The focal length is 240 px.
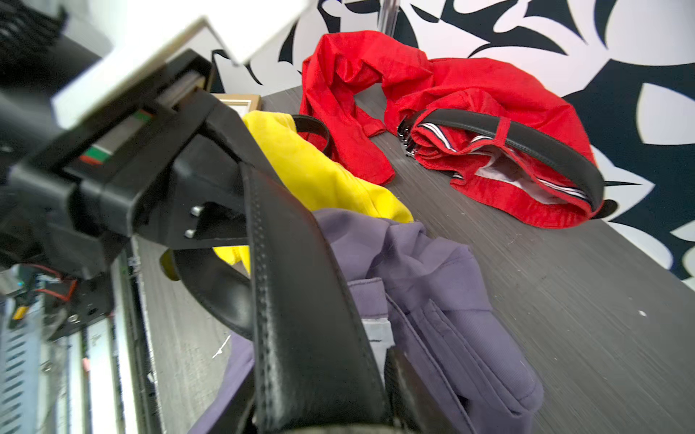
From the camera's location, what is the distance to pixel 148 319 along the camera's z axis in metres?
0.32

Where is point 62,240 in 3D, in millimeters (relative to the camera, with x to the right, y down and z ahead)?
(-92, 7, 82)

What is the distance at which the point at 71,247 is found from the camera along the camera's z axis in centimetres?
8.6

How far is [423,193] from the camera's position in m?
0.44

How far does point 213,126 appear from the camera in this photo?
113 millimetres

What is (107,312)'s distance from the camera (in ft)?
1.02

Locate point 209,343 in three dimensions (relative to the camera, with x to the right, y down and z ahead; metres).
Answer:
(-0.157, 0.145, 0.304)

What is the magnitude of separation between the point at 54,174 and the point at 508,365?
0.33 m

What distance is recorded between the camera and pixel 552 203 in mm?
366

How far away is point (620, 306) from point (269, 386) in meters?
0.51

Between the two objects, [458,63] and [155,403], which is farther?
[458,63]

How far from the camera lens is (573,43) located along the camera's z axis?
0.41 meters

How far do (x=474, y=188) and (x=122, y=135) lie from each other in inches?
18.63

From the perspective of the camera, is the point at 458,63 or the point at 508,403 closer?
the point at 508,403

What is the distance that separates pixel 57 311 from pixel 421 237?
0.46 meters

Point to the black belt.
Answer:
(300, 301)

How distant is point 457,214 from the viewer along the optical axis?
1.365ft
